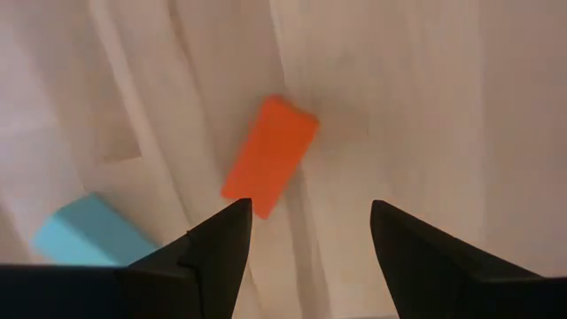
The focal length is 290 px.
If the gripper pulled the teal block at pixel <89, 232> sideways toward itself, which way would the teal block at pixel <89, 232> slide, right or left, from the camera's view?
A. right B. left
A

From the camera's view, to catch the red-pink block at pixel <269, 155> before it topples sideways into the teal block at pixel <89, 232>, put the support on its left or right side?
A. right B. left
B

